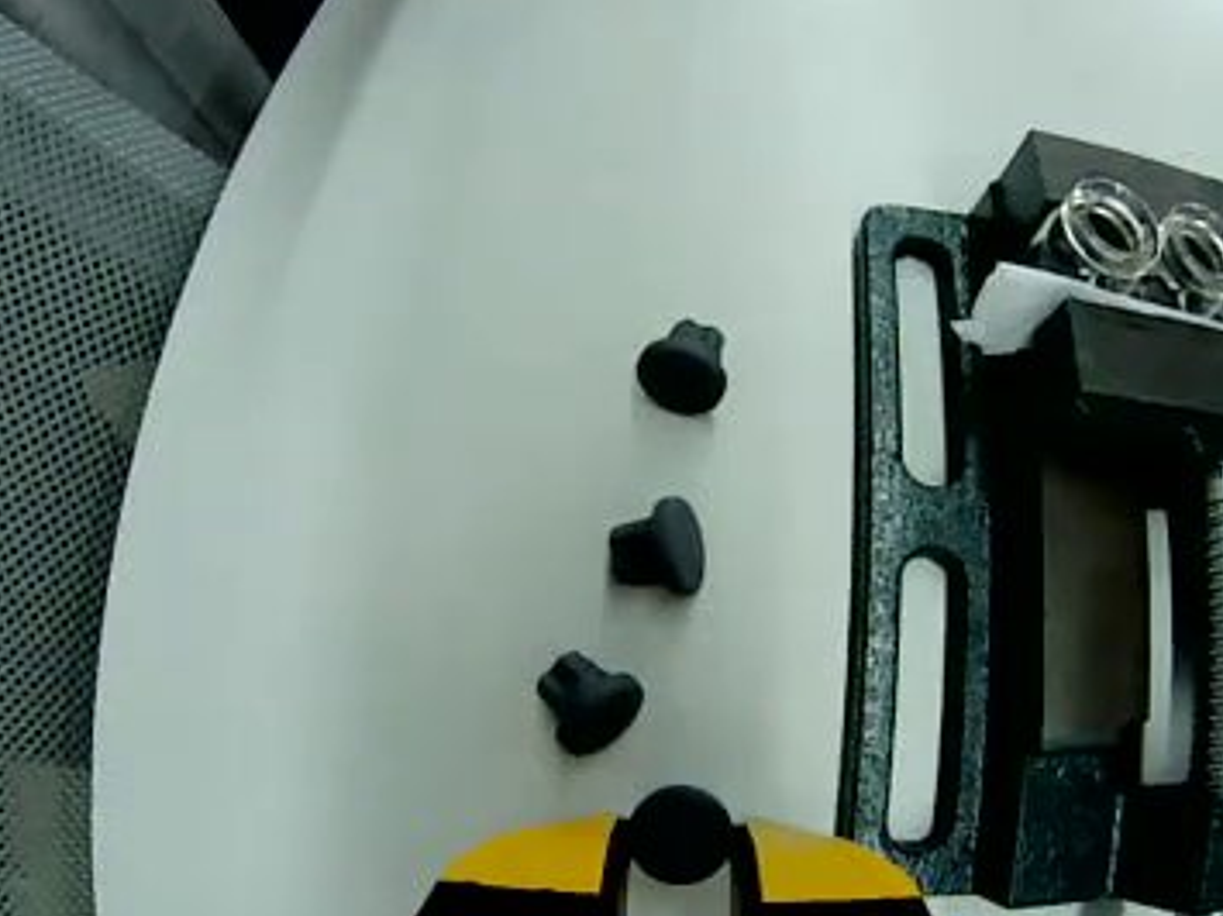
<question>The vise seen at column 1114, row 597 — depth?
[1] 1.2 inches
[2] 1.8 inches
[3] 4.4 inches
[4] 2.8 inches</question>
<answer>3</answer>
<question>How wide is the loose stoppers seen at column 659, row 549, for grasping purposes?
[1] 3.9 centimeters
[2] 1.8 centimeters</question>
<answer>2</answer>
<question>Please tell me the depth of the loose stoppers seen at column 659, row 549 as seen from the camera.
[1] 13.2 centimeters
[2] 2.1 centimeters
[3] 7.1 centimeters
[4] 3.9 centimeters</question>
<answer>1</answer>
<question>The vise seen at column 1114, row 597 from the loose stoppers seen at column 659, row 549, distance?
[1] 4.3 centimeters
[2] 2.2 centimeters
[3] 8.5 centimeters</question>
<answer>3</answer>
